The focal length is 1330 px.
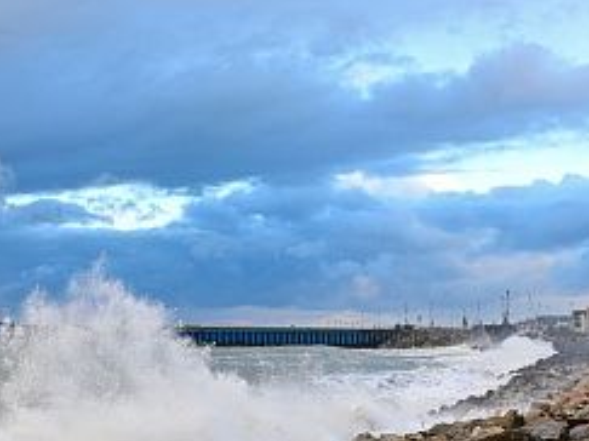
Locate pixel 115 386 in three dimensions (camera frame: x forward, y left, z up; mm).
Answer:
(35254, 4769, -4412)

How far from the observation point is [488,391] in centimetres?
5110

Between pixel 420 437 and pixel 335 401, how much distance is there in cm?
1575

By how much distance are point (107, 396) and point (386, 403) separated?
372 inches

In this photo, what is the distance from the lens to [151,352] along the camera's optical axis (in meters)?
37.0

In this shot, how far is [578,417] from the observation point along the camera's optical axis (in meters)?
15.4

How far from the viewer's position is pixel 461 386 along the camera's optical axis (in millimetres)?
58799

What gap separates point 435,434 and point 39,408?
1328 cm

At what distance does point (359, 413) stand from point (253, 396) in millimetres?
3254

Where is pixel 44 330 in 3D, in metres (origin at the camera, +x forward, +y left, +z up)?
(37.72, 7.12, -3.14)

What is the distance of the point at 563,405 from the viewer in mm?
23500

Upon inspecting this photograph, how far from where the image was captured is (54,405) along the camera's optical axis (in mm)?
31628

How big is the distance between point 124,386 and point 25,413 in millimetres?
5087

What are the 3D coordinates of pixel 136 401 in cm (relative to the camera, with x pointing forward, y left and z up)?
(3074, 365, -418)

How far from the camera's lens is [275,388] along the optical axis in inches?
1766

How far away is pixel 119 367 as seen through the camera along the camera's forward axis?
36.3 m

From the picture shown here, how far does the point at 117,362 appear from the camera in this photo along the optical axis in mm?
36462
